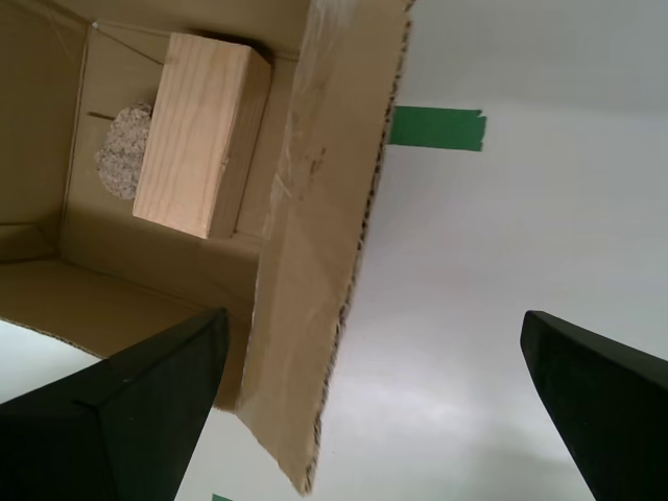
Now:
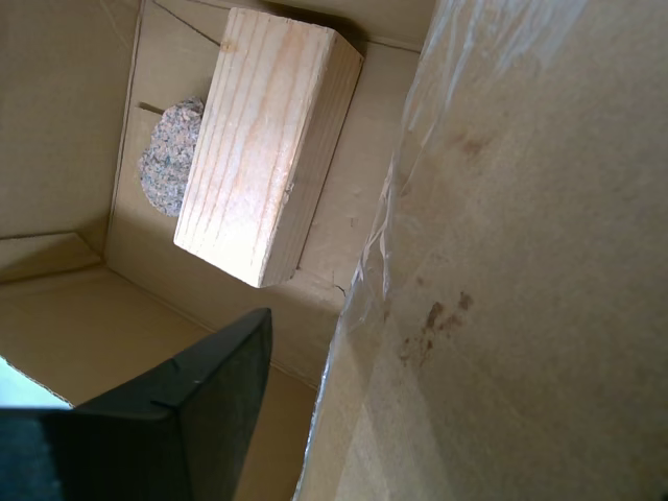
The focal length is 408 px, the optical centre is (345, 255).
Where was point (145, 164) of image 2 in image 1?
[102, 156]
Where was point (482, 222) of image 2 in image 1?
[327, 114]
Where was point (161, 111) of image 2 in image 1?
[109, 116]
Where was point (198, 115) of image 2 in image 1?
[148, 114]
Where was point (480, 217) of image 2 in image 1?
[326, 112]
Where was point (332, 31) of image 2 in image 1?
[249, 48]
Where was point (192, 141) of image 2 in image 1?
[143, 135]
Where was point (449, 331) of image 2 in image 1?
[319, 169]
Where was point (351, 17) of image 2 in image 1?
[261, 38]
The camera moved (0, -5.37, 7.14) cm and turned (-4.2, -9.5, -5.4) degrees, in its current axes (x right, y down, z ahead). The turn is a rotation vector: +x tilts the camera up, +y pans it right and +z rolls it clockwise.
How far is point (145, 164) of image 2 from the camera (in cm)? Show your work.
Same point in image 1: (102, 156)
Lens distortion: small
With the camera's turn undone = (102, 156) rotated by (4.2, 9.5, 5.4) degrees = (193, 114)
Parallax in y = 114 - 164 = -50 px
Pixels from centre = 114 - 255 = -141 px
Depth = (focal length · move down - pixels from centre · move ahead) / parallax = (408 · (-5.37) - (-141) · 7.14) / (-50) = (-2190.96 - (-1006.74)) / (-50) = -1184.22 / (-50) = 23.7 cm
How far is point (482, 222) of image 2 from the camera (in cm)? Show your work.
Same point in image 1: (327, 114)
Lens distortion: small
With the camera's turn undone = (327, 114) rotated by (4.2, 9.5, 5.4) degrees = (411, 80)
Parallax in y = 80 - 222 = -142 px
Pixels from centre = 80 - 255 = -175 px
Depth = (focal length · move down - pixels from centre · move ahead) / parallax = (408 · (-5.37) - (-175) · 7.14) / (-142) = (-2190.96 - (-1249.5)) / (-142) = -941.46 / (-142) = 6.6 cm
